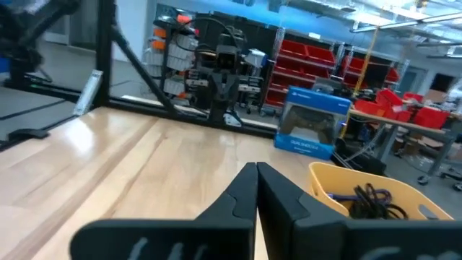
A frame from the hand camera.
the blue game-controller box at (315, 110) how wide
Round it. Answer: Just about 17 centimeters.
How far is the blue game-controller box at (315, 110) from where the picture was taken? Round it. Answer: Roughly 66 centimeters.
